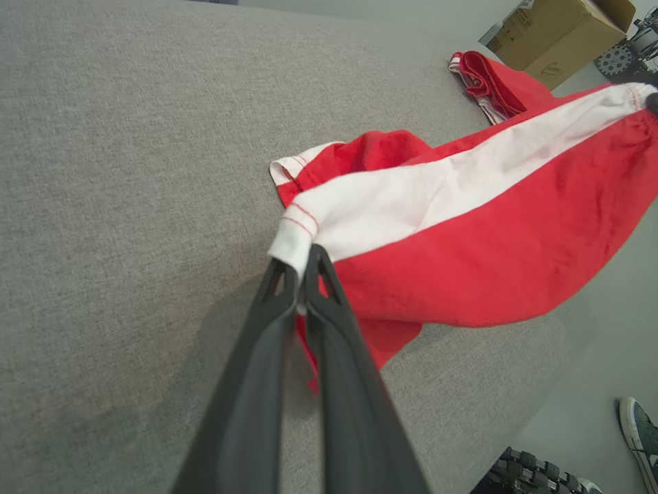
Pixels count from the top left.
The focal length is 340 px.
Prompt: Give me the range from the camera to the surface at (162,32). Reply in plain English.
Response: Estimated at 8.7 in.

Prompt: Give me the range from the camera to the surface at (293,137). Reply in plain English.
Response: Estimated at 9.5 in.

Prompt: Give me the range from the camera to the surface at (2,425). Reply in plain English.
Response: Estimated at 4.5 in.

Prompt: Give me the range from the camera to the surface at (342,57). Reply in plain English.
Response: Estimated at 12.3 in.

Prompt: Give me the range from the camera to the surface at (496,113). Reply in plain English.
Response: Estimated at 15.7 in.

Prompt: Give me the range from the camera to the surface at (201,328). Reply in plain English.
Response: Estimated at 6.5 in.

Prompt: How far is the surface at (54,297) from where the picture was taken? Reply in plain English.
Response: Depth: 5.4 in.

